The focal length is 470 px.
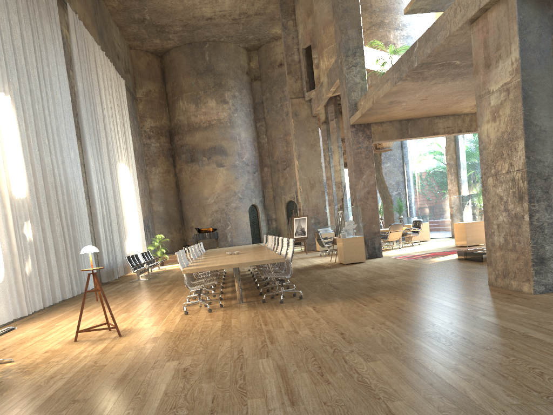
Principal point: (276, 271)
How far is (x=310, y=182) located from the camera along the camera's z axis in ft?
67.1

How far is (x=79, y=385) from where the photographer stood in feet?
14.6

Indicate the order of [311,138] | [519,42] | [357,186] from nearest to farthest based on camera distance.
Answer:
1. [519,42]
2. [357,186]
3. [311,138]

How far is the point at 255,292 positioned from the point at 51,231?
205 inches

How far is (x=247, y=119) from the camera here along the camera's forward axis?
89.0 ft

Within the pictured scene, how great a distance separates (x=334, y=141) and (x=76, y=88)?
389 inches

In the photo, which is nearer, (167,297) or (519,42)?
(519,42)

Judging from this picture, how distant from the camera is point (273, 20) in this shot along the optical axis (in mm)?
24040

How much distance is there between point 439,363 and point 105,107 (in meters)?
17.2

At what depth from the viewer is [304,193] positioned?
20.5 metres

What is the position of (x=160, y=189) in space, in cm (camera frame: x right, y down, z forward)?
(-656, -464, 2674)

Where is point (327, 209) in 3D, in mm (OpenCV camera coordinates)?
(2918, -3530, 27132)

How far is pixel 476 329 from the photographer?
4829mm

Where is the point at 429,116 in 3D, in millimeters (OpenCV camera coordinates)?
(4380, -4424, 13579)

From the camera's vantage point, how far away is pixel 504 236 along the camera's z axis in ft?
22.1

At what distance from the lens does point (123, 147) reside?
20.0 m

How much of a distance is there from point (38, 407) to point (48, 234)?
7871mm

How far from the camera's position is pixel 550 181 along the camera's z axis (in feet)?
20.0

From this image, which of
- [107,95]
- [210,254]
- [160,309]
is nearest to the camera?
[160,309]

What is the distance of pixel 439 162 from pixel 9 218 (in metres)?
34.1

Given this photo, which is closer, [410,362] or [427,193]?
[410,362]

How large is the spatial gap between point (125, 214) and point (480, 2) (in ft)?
50.1

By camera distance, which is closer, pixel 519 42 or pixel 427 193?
pixel 519 42
